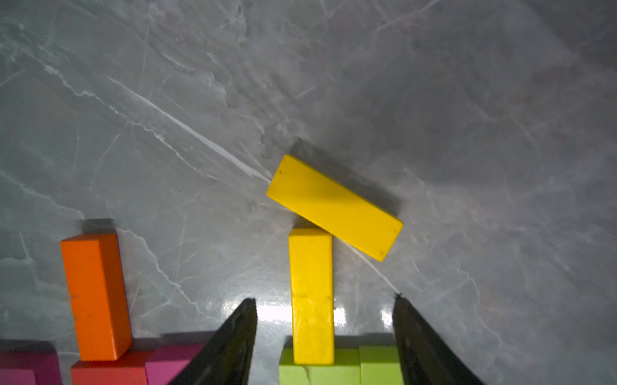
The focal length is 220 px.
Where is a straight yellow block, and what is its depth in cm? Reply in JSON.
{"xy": [311, 266], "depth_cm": 15.0}
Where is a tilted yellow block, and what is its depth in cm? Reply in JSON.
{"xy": [333, 206], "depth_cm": 14.7}
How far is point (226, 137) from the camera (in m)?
0.160
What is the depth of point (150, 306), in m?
0.175
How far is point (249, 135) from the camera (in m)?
0.159
